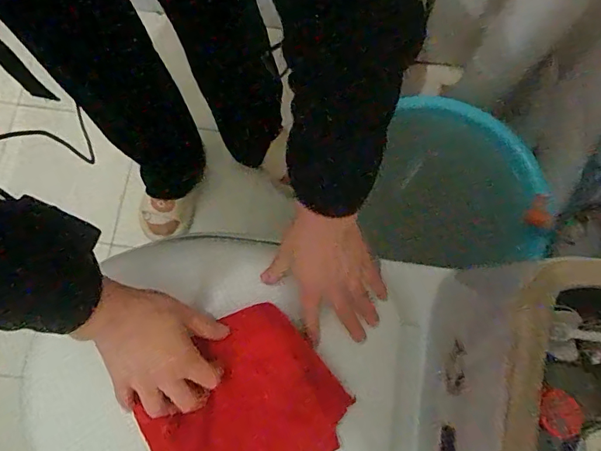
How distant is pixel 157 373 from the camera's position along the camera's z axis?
1.415 feet

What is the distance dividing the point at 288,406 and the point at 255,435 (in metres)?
0.043

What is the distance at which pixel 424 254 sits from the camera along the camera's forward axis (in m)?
0.600

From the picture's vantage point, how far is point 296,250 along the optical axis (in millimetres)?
477

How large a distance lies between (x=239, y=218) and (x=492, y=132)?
1.887 feet

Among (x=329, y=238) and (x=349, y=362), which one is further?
(x=349, y=362)

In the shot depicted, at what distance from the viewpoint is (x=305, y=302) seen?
1.647 ft

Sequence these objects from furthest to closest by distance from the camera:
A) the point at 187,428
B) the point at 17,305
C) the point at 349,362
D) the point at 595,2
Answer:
the point at 595,2 → the point at 349,362 → the point at 187,428 → the point at 17,305

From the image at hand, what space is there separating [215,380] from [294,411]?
9.6 centimetres

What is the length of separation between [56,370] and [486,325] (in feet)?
1.615

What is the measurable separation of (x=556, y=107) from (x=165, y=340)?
2.494 ft

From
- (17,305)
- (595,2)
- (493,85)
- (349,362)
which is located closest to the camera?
(17,305)

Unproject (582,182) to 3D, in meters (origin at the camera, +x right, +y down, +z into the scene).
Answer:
(0.487, -0.074, 0.777)

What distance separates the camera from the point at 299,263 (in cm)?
48.1

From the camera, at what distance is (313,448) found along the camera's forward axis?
1.563 ft

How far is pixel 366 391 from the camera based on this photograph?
531mm

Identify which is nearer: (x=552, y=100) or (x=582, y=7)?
(x=582, y=7)

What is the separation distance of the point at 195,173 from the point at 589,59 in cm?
75.3

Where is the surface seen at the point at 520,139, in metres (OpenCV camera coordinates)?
(0.429, -0.167, 0.877)

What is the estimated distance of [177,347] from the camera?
1.411 feet

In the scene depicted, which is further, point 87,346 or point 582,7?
point 582,7

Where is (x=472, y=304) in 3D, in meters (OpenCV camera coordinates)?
(0.210, 0.096, 0.553)

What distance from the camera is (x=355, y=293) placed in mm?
497
